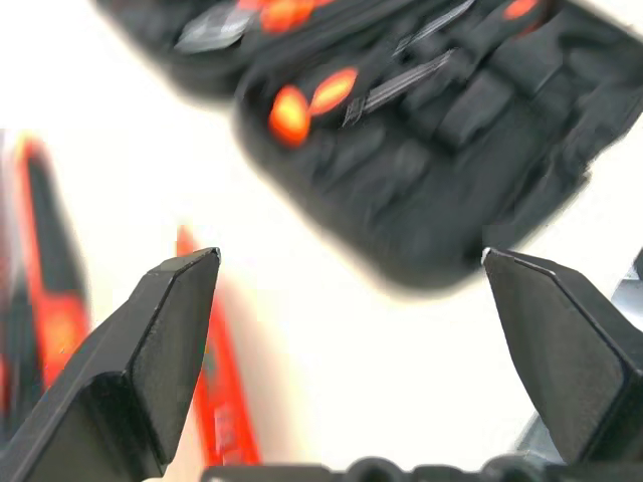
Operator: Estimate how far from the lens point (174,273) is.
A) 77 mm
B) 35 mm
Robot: A
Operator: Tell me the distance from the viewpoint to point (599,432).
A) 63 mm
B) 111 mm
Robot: A
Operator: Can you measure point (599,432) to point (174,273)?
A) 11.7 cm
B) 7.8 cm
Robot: B
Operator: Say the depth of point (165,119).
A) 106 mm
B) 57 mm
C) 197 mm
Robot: C
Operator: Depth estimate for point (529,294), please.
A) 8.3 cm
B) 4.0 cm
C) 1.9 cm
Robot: A
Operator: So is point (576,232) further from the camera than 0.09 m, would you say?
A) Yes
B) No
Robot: A
